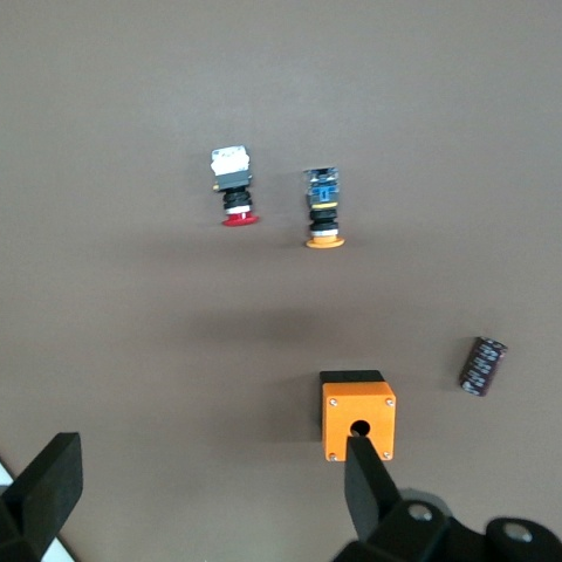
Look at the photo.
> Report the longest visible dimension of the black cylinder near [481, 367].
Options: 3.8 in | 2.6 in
2.6 in
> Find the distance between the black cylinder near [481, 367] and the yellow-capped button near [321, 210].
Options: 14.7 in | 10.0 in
10.0 in
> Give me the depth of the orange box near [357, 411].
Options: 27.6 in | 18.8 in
18.8 in
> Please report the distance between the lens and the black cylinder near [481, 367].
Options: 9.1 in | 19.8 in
19.8 in
